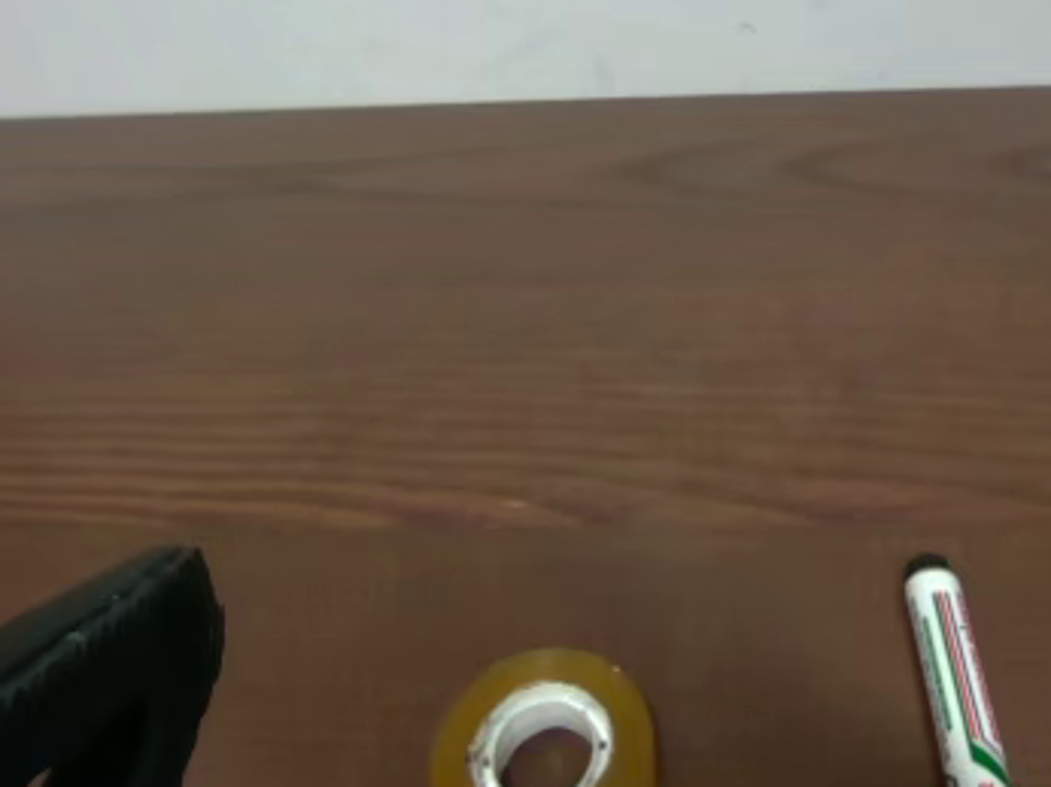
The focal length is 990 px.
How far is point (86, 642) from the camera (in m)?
0.076
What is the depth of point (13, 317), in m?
0.440
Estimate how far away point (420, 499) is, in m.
0.335
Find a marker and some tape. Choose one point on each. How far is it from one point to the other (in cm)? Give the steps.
Marker: pixel (934, 591), depth ≈ 27.4 cm
Tape: pixel (548, 691), depth ≈ 25.2 cm
Gap across the image ≈ 10.6 cm
Depth gap = 27.4 − 25.2 = 2.2 cm
Total distance = √(gap across the image² + depth gap²) = √(10.6² + 2.2²) = 10.8 cm
